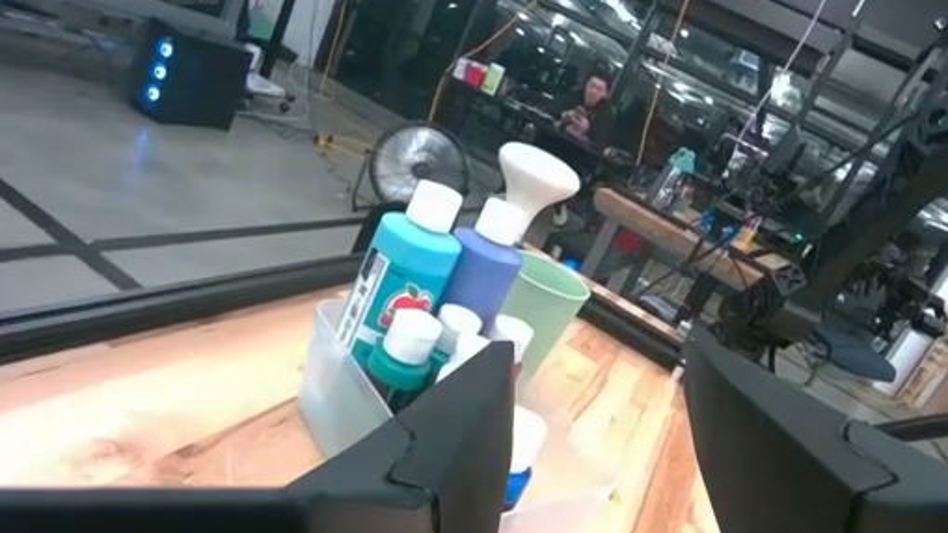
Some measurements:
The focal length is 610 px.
**In the unaltered camera image, is the bottle at pixel (408, 265) to the right or left of the gripper?**
left

**Would a rightward sideways sweep of the gripper, in the camera's view, be the direction that could clip the cap at pixel (433, 207)?**
no

**If the bottle at pixel (408, 265) were slid left in the camera's view with the gripper held still, would the two get closer?**
no

